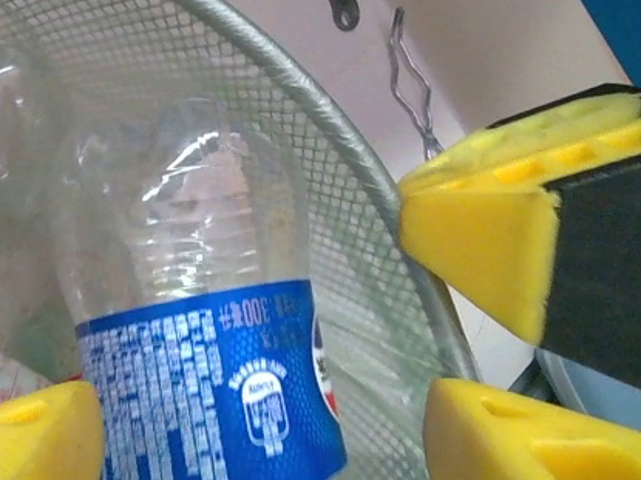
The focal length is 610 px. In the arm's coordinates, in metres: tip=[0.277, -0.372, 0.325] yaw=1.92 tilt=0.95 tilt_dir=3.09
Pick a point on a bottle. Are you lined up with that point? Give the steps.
Bottle: pixel (178, 216)
Spot straight below the gripper: (181, 418)
Gap right in the picture ~ -0.001 m
Gap up in the picture ~ 0.044 m
Picture right, in the arm's axes = (cos(yaw), sin(yaw)) = (cos(1.92), sin(1.92)) = (-0.342, 0.940)
Picture up, in the arm's axes = (-sin(yaw), cos(yaw)) = (-0.940, -0.342)
Move = gap right * picture right + gap up * picture up = -0.001 * (-0.342, 0.940) + 0.044 * (-0.940, -0.342) = (-0.041, -0.016) m
Goal = tip + move = (0.277, -0.372) + (-0.041, -0.016) = (0.236, -0.388) m
Length of the move = sqrt((-0.041)**2 + (-0.016)**2) = 0.044 m
Lined up (within 0.02 m)? 0.044 >= 0.02, so no
